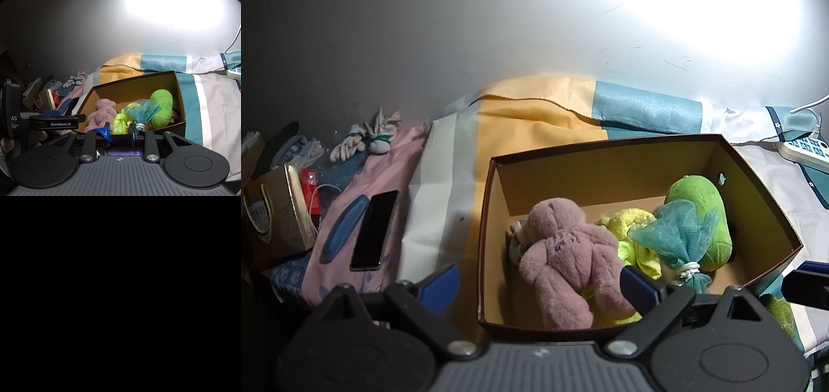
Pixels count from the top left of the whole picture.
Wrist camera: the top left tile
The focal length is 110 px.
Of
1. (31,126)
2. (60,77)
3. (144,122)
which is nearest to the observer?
(31,126)

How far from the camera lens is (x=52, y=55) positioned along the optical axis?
847 mm

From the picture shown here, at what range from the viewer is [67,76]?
0.971m

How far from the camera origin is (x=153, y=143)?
7.3 centimetres

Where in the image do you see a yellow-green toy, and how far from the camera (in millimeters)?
(120, 123), 334 millimeters

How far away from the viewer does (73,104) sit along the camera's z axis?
65.1cm

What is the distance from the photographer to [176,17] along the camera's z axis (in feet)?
1.178

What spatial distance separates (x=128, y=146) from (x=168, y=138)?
197mm

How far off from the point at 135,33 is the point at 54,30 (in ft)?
2.084

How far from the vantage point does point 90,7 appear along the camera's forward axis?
454mm

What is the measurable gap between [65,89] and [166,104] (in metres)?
0.796

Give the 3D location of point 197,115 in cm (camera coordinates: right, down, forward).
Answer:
(24.0, 5.5, 28.7)

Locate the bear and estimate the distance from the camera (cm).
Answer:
[102, 113], 33.6 cm

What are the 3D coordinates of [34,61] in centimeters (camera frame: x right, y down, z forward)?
(-108.3, -45.4, 105.0)

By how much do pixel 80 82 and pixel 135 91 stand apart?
0.556 m

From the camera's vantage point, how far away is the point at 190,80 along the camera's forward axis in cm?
39.3

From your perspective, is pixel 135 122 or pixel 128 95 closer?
pixel 135 122

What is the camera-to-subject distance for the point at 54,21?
1.904ft

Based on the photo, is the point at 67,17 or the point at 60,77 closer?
the point at 67,17

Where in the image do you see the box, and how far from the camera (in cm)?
(135,84), 40.1 cm
